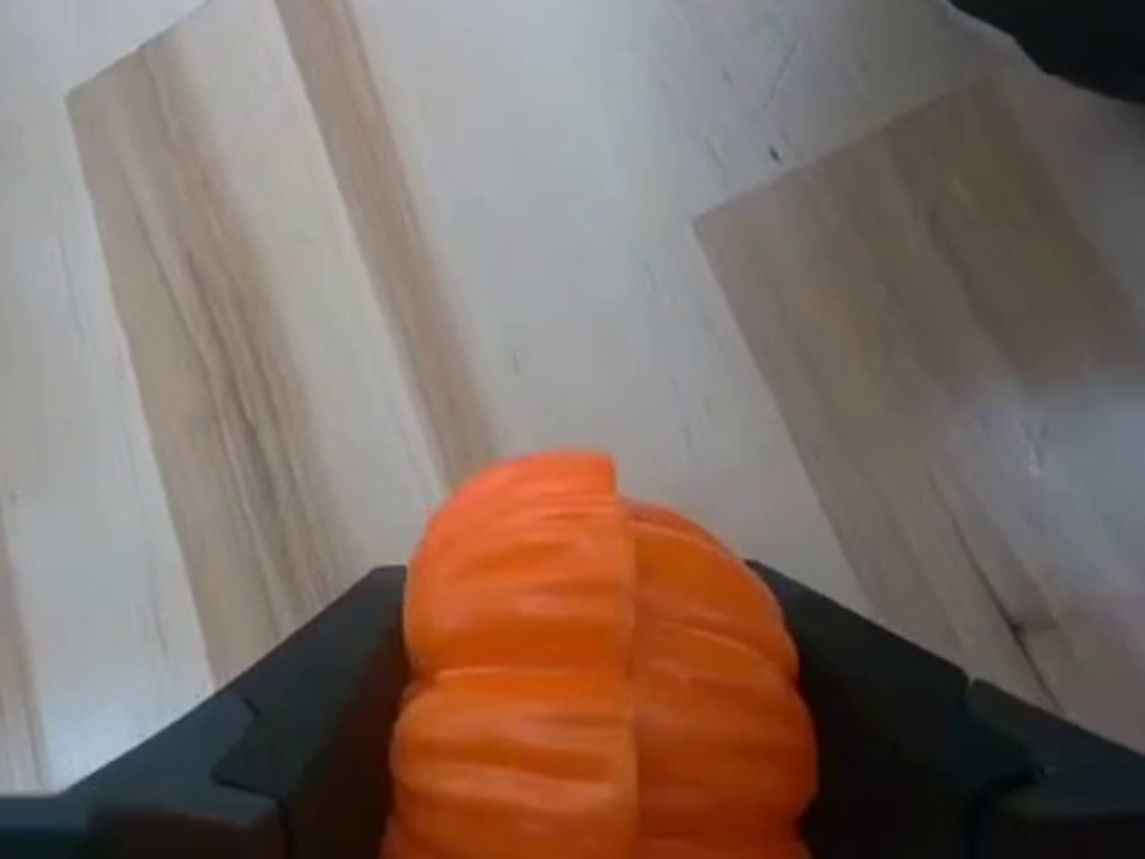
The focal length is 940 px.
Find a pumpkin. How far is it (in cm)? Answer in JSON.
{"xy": [601, 733], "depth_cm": 6.7}
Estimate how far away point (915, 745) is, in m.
0.066
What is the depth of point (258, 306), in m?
0.146
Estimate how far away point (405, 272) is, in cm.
13.7
